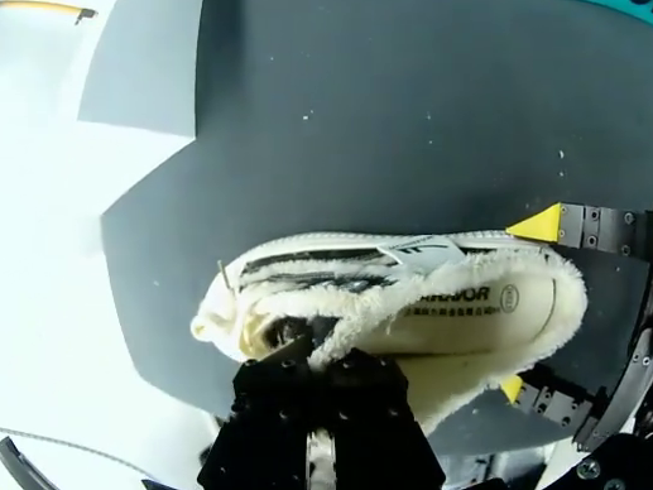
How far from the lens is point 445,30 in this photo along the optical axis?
13.8 centimetres

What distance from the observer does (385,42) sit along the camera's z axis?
6.26 inches

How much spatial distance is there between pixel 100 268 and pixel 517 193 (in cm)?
127.2

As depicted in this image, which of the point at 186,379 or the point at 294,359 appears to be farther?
the point at 186,379

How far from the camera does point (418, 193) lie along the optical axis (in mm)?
167

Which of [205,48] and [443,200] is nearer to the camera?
[443,200]

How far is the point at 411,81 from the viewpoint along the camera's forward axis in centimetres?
15.7

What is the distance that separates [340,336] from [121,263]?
18.32 inches

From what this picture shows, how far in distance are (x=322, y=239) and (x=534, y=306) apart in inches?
5.81

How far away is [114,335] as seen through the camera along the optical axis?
0.999 meters

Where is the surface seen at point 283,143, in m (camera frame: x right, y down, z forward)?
(-0.035, -0.083, 0.206)

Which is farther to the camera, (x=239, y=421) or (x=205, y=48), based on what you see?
(x=205, y=48)

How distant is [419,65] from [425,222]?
0.382 feet

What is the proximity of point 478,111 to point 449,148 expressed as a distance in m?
0.035

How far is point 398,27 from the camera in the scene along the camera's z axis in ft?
0.499

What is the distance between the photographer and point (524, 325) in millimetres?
122

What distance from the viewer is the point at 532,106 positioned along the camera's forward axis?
0.401 feet

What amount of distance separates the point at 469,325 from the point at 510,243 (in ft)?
0.180

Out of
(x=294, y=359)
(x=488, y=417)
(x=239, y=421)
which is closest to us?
(x=239, y=421)

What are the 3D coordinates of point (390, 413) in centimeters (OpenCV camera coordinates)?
(2.0, 5.3, 7.0)

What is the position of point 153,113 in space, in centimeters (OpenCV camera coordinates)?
(-17.2, -13.2, 20.1)

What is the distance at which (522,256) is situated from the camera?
10.4cm

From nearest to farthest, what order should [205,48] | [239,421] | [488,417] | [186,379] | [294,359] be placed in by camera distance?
[239,421] → [294,359] → [488,417] → [205,48] → [186,379]
